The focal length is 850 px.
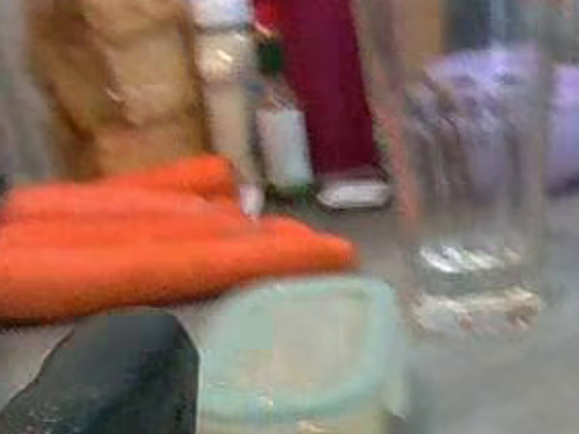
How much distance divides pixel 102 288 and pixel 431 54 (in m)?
0.199

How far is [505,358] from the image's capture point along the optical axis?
1.046ft

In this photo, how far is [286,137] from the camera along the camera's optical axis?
1.812ft

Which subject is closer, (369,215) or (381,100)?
(381,100)

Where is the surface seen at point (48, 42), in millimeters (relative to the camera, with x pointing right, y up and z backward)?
(-148, 107, -568)

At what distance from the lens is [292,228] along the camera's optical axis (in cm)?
44.2

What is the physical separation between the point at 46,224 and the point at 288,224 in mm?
127

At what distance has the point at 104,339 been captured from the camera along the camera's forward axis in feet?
0.292

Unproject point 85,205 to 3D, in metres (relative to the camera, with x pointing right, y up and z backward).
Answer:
(-0.111, 0.005, -0.492)

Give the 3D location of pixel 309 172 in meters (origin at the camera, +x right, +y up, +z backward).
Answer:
(0.014, 0.029, -0.581)

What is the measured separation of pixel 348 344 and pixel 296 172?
307mm

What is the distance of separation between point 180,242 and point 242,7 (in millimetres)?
208

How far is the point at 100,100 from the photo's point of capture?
0.569m

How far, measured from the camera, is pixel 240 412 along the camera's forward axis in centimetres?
23.2

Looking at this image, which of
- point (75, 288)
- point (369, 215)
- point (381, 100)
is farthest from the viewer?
point (369, 215)

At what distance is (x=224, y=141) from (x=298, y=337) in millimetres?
323

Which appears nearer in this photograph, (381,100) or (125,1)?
(381,100)

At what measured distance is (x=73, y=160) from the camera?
0.588m

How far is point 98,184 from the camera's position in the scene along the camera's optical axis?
531 mm

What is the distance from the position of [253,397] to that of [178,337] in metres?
0.146

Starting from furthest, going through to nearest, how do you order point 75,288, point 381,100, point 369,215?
point 369,215, point 75,288, point 381,100

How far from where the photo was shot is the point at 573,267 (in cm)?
39.4
